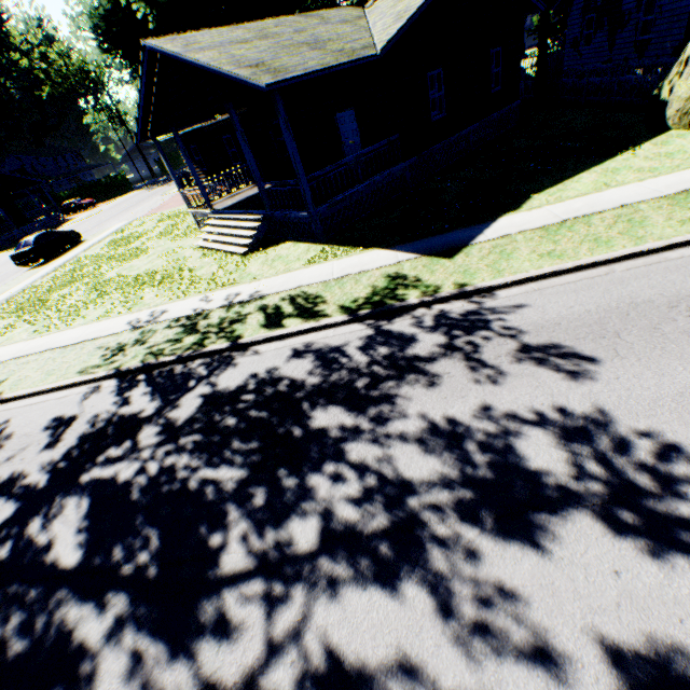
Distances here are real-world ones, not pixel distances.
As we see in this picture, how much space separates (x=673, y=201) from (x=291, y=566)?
10.4 m

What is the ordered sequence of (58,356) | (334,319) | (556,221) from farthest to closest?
(58,356), (556,221), (334,319)

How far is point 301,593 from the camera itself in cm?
352

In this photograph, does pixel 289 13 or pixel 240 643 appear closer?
pixel 240 643

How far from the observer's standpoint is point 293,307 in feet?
27.3

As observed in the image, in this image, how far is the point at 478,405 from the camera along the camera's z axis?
4.78 metres

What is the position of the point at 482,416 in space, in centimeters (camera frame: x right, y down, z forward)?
(184, 96, 462)

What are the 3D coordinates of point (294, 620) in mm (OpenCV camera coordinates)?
(-487, 2676, 3352)

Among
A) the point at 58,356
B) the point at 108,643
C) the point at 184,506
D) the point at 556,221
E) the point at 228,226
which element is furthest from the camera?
the point at 228,226

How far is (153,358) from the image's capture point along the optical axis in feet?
26.8

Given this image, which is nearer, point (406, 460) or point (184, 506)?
point (406, 460)

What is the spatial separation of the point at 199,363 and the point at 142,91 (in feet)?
39.6

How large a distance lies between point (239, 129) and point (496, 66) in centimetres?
1503

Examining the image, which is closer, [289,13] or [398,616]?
[398,616]

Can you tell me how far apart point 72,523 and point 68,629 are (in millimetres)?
1570

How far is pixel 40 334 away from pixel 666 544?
1620 cm

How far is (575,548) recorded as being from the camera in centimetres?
322

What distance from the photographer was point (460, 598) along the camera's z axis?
124 inches

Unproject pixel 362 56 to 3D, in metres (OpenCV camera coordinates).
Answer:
(0.53, -8.52, 10.20)

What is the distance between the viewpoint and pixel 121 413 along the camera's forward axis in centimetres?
691

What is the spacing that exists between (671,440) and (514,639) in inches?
107

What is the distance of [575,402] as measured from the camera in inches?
174

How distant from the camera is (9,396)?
858cm
